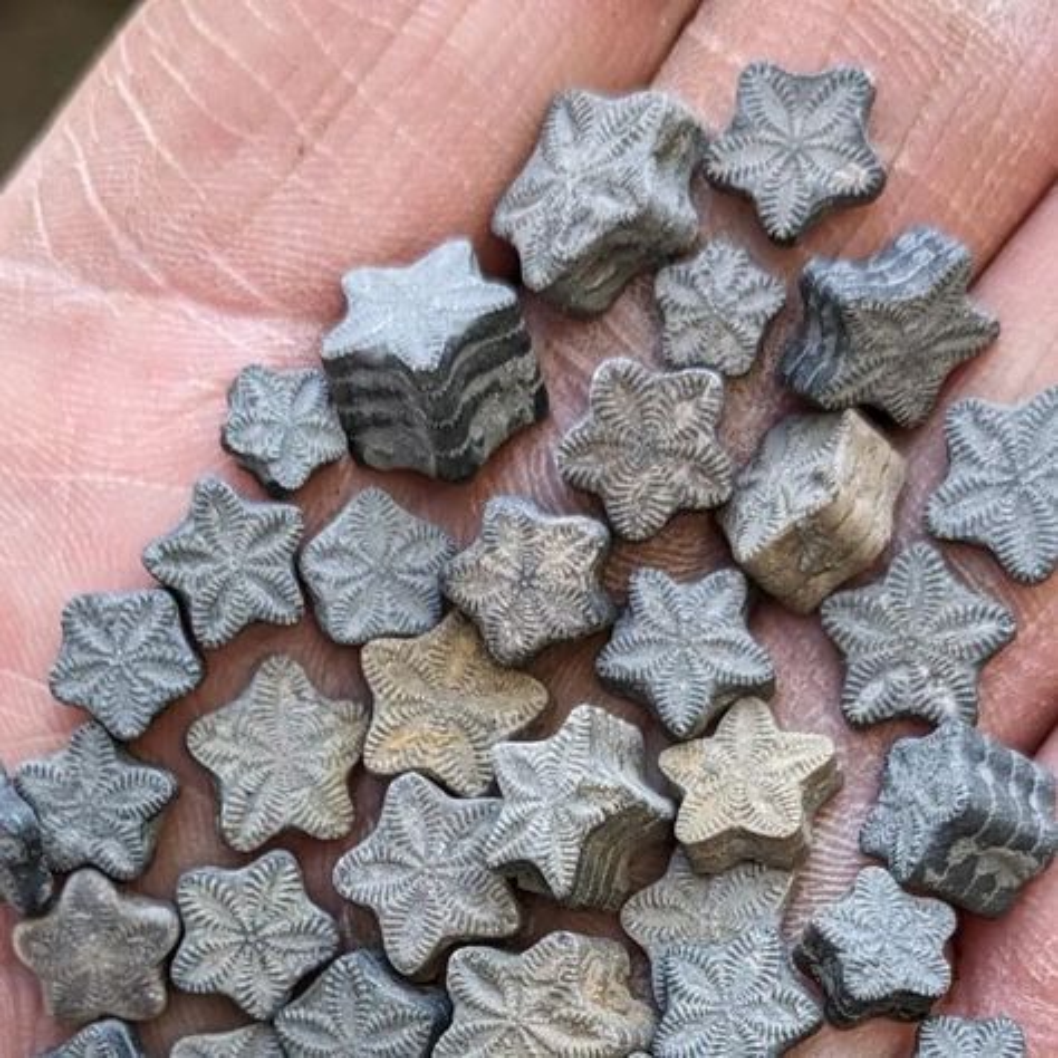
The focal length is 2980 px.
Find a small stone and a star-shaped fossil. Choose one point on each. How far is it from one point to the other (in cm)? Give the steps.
Small stone: at (431, 364), depth ≈ 13.5 cm
Star-shaped fossil: at (603, 195), depth ≈ 13.8 cm
Offset across the image ≈ 1.1 cm
Depth offset = 13.8 − 13.5 = 0.3 cm
Total distance = √(offset across the image² + depth offset²) = √(1.1² + 0.3²) = 1.1 cm
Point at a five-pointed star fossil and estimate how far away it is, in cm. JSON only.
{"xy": [887, 326], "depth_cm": 13.6}
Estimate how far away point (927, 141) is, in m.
0.14
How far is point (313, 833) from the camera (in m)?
0.14
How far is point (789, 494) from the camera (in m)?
0.14
